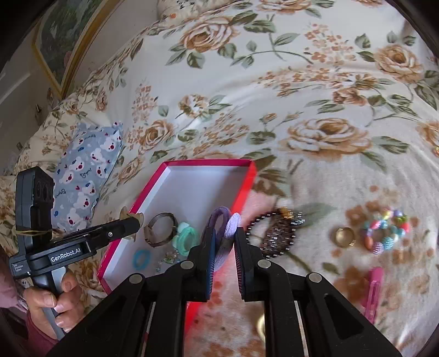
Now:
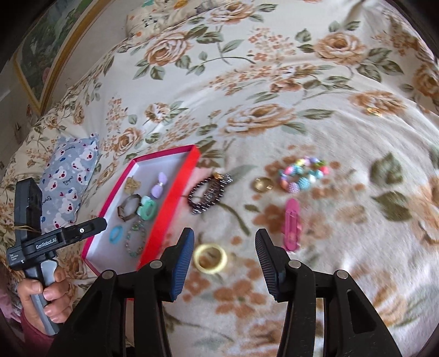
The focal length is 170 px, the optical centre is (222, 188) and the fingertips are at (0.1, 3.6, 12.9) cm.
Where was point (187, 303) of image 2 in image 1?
out of view
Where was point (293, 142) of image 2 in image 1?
[375, 182]
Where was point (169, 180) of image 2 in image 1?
[215, 201]
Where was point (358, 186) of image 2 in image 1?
[429, 251]
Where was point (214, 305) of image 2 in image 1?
out of view
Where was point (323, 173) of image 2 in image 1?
[405, 231]
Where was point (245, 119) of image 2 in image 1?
[313, 134]
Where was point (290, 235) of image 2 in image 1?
[370, 309]
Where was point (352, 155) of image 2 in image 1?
[428, 211]
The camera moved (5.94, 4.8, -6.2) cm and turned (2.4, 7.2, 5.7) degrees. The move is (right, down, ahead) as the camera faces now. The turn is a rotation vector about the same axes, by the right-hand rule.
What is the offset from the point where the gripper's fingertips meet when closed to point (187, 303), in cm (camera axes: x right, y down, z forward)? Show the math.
In image 1: out of view, so can't triangulate
Depth by eye ≈ 14.1 cm
Right of the camera ≈ -3.6 cm
Down from the camera ≈ 11.7 cm
Offset = (right, down, depth) - fingertips = (-3.6, 11.7, 14.1) - (0.1, 3.6, 12.9) = (-3.7, 8.1, 1.2) cm
Between the fingers? no
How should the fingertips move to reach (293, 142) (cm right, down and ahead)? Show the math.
In image 1: (375, 182)
Lens distortion: too large to triangulate
Depth by eye ≈ 22.4 cm
Right of the camera ≈ 10.2 cm
Down from the camera ≈ -6.7 cm
Offset = (right, down, depth) - fingertips = (10.2, -6.7, 22.4) - (0.1, 3.6, 12.9) = (10.1, -10.3, 9.5) cm
Between the fingers? no
